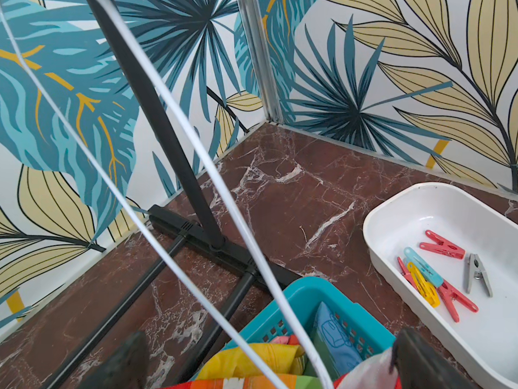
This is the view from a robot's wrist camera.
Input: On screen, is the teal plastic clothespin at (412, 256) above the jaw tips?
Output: yes
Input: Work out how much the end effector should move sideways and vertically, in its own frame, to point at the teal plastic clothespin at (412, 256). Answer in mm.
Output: 194 mm to the right, then 181 mm down
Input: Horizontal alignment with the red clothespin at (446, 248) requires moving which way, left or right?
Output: right
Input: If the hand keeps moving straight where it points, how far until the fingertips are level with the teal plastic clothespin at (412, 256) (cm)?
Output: 24.2 cm
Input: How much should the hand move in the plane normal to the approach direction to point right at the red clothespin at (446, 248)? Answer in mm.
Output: 254 mm to the right, then 184 mm down
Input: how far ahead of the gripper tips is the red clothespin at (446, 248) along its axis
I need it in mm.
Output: 264 mm
